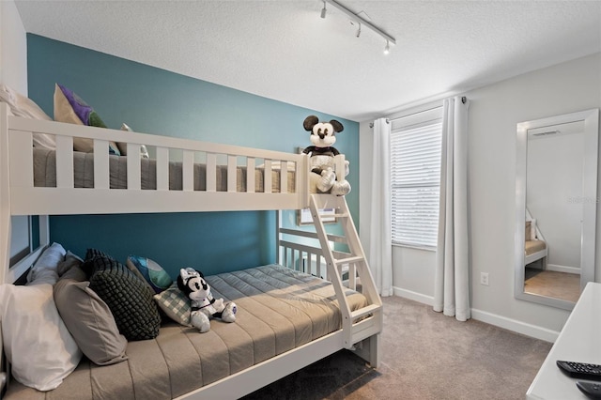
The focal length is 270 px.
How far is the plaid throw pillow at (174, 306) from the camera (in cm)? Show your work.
Edge pixels: (164, 290), (190, 325)
True size ~ 24.4 cm
Size in the image = sqrt((190 - 164)**2 + (325 - 290)**2) = 44 px
Distance = focal length * true size / size in the image = 270 * 24.4 / 44 = 149.7 cm
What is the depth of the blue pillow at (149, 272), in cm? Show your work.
Edge pixels: (129, 255), (165, 289)
True size ~ 30.6 cm
Size in the image = sqrt((165 - 129)**2 + (289 - 255)**2) = 50 px
Distance = focal length * true size / size in the image = 270 * 30.6 / 50 = 165.2 cm
